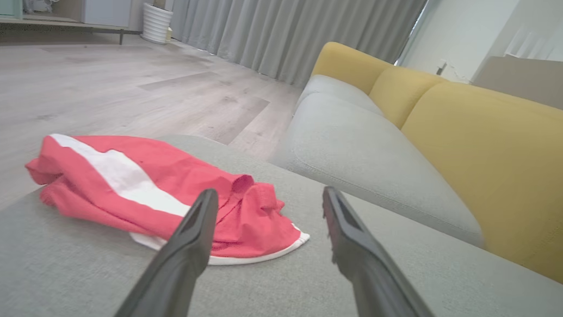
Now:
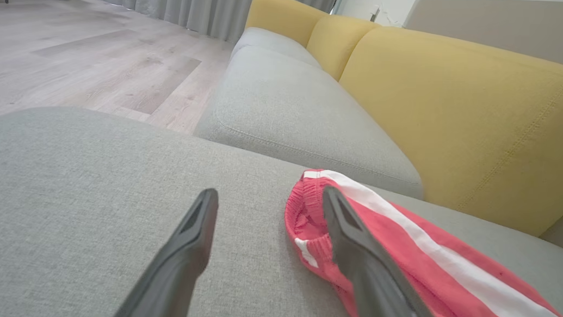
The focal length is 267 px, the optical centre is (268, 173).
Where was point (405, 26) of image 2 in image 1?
[473, 82]
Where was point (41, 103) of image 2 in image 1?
[145, 127]
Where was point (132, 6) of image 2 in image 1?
[214, 52]
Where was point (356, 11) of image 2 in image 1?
[422, 64]
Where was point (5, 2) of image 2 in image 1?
[119, 44]
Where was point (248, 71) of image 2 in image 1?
[319, 116]
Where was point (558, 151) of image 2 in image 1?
out of view
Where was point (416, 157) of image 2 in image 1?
[478, 210]
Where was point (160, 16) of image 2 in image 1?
[237, 61]
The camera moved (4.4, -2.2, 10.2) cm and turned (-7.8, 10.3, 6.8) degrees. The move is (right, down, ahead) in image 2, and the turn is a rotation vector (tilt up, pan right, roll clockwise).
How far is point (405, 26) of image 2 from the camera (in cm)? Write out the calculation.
In image 1: (473, 82)
Lens distortion: too large to triangulate
Depth ≈ 159.0 cm
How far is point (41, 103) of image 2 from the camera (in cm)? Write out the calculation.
In image 1: (145, 127)
Lens distortion: too large to triangulate
Depth ≈ 95.6 cm
